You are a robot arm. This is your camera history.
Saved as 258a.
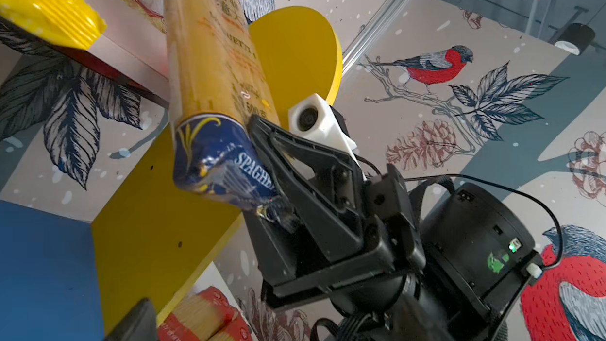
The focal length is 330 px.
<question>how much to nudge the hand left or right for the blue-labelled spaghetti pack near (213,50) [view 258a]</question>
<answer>29 millimeters to the left</answer>
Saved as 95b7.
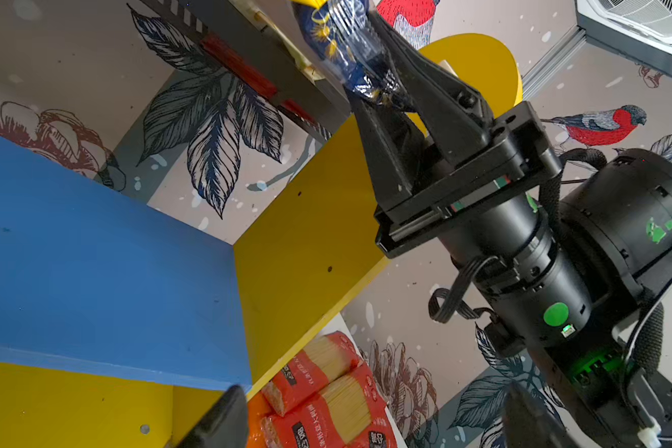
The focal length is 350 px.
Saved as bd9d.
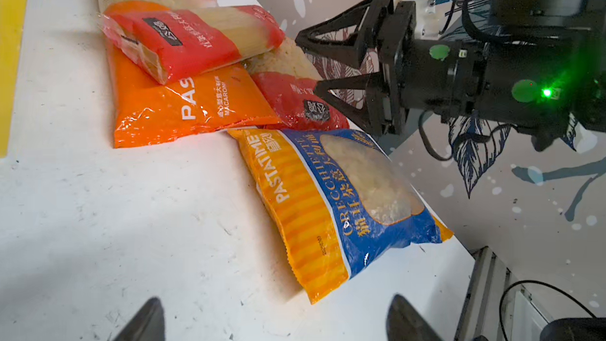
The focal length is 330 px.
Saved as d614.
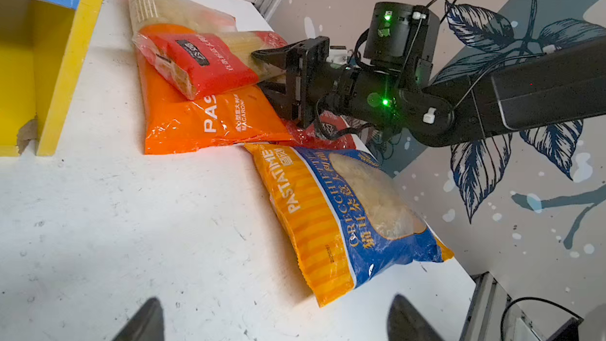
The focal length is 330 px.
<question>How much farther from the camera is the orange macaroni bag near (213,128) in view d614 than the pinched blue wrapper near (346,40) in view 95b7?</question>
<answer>232 millimeters</answer>
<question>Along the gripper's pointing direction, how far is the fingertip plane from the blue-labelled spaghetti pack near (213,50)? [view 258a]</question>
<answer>~105 millimeters</answer>
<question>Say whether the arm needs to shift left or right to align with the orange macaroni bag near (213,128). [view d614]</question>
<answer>left</answer>
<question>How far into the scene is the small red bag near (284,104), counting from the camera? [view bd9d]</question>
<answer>~423 millimeters</answer>
